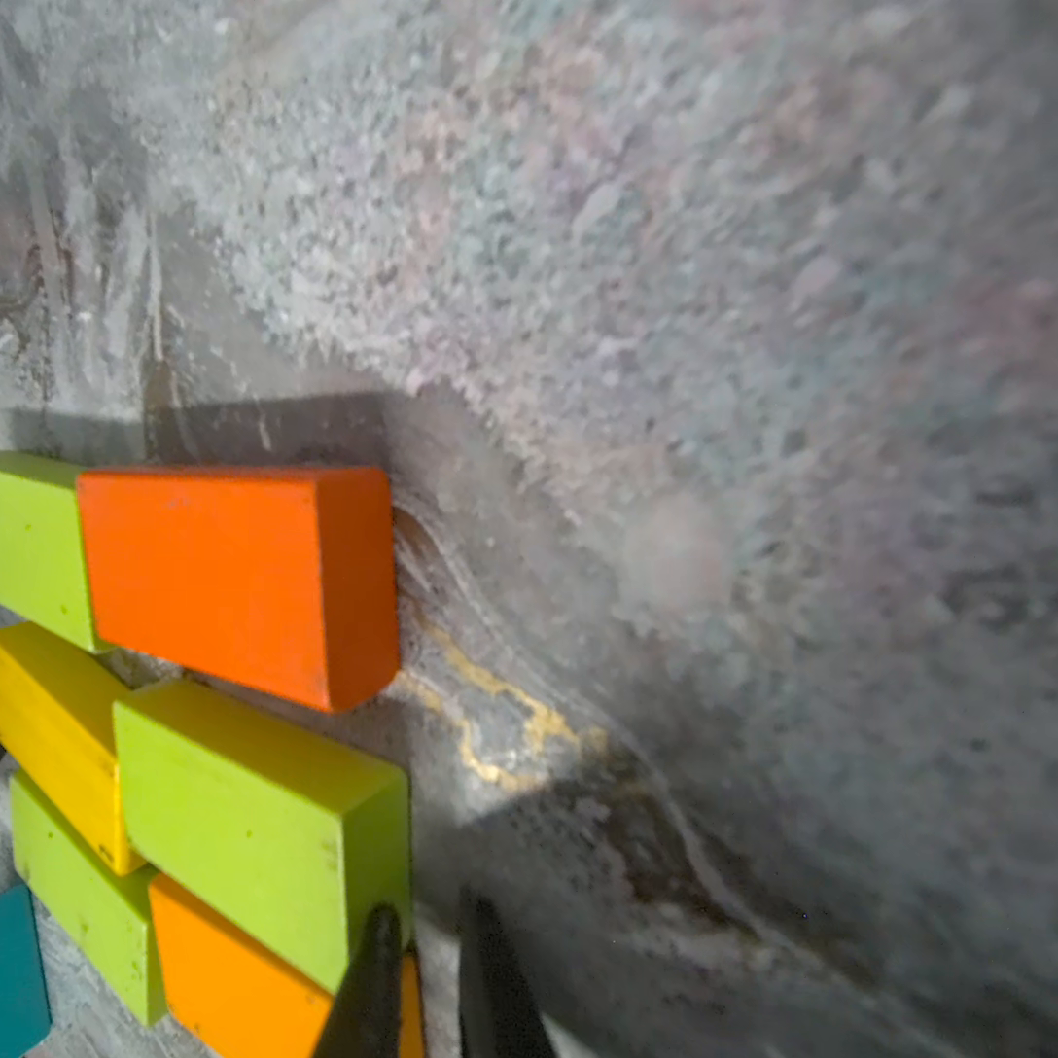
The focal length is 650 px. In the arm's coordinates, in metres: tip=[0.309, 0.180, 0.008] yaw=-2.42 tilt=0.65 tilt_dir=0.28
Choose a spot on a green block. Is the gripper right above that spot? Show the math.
Green block: at (263, 812)
Where the gripper would land: (454, 928)
Offset right in the image ≈ -0.023 m
Offset up in the image ≈ 0.018 m
Image right, in the arm's axes = (cos(yaw), sin(yaw)) = (cos(-2.42), sin(-2.42)) = (-0.751, -0.661)
Image up, in the arm's axes = (-sin(yaw), cos(yaw)) = (0.661, -0.751)
Move = offset right × image right + offset up × image up = -0.023 × (-0.751, -0.661) + 0.018 × (0.661, -0.751) = (0.029, 0.002) m
Goal = tip + move = (0.309, 0.180) + (0.029, 0.002) = (0.338, 0.182) m
Length of the move = √(0.029² + 0.002²) = 0.029 m
Lined up (within 0.02 m)? 0.029 ≥ 0.02, so no
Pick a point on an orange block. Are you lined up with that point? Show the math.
Orange block: at (243, 565)
Where the gripper would land: (454, 928)
Offset right in the image ≈ -0.022 m
Offset up in the image ≈ 0.052 m
Image right, in the arm's axes = (cos(yaw), sin(yaw)) = (cos(-2.42), sin(-2.42)) = (-0.751, -0.661)
Image up, in the arm's axes = (-sin(yaw), cos(yaw)) = (0.661, -0.751)
Move = offset right × image right + offset up × image up = -0.022 × (-0.751, -0.661) + 0.052 × (0.661, -0.751) = (0.051, -0.025) m
Goal = tip + move = (0.309, 0.180) + (0.051, -0.025) = (0.360, 0.155) m
Length of the move = √(0.051² + (-0.025)²) = 0.057 m
Lined up (within 0.02 m)? 0.057 ≥ 0.02, so no
